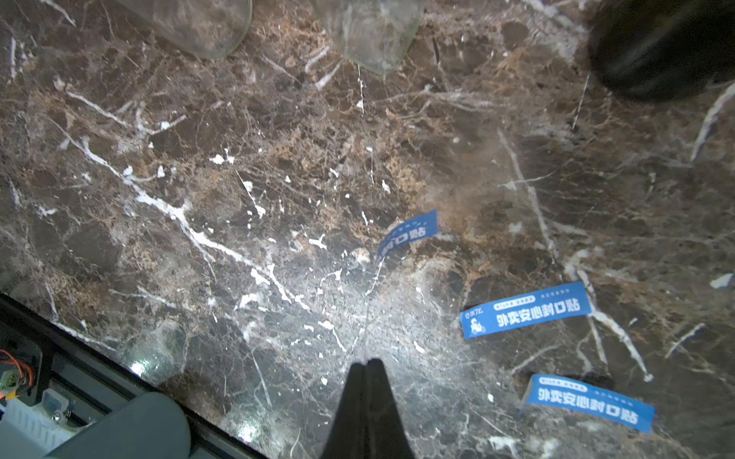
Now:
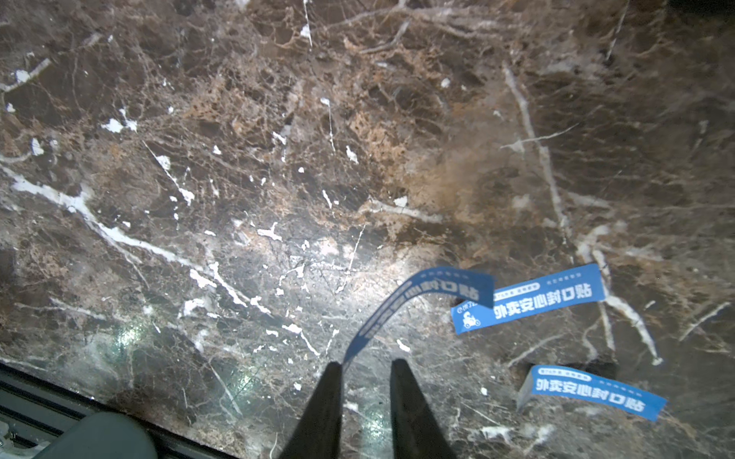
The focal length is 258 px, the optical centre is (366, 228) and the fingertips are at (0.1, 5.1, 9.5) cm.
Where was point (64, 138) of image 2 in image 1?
[181, 166]
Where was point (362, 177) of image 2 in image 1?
[392, 203]
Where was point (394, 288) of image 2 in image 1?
[413, 294]
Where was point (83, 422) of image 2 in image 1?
[132, 401]
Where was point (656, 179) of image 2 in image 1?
[622, 214]
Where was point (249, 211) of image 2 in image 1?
[305, 224]
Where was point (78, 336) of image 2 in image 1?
[150, 321]
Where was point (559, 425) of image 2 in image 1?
[563, 440]
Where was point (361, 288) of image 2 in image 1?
[386, 292]
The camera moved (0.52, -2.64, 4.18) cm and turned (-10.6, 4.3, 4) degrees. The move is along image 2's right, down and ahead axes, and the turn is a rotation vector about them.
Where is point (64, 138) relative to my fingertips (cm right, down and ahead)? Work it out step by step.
In image 1: (181, 166)
Lens distortion: small
Corrected for the turn = (181, 166) rotated by (10.6, -4.3, -4) degrees = (131, 123)
Parallax in x = 131 − 64 = 67 px
Pixels from centre = 131 − 366 = -235 px
Depth = (focal length × move right − pixels from centre × move ahead) ÷ parallax = (258 × 0.52 − (-235) × 4.18) ÷ 67 = (134.16 − (-982.3)) ÷ 67 = 1116.46 ÷ 67 = 16.7 cm
Right of the camera ≈ -19.7 cm
Down from the camera ≈ -5.4 cm
Offset = (right, down, depth) − fingertips = (-19.7, -5.4, 16.7) − (0.1, 5.1, 9.5) = (-19.8, -10.5, 7.2) cm
If I closed now, would that point be between the fingertips? no
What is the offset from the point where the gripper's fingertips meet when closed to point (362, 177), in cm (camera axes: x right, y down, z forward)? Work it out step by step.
In image 1: (392, 203)
Lens distortion: small
Corrected for the turn = (392, 203) rotated by (10.6, -4.3, -4) degrees = (370, 152)
Parallax in y = 152 − 177 = -25 px
Pixels from centre = 152 − 228 = -76 px
Depth = (focal length × move down − pixels from centre × move ahead) ÷ parallax = (258 × (-2.64) − (-76) × 4.18) ÷ (-25) = (-681.12 − (-317.68)) ÷ (-25) = -363.44 ÷ (-25) = 14.5 cm
Right of the camera ≈ -0.2 cm
Down from the camera ≈ -2.7 cm
Offset = (right, down, depth) − fingertips = (-0.2, -2.7, 14.5) − (0.1, 5.1, 9.5) = (-0.3, -7.8, 5.0) cm
If I closed now, would that point be between the fingertips? no
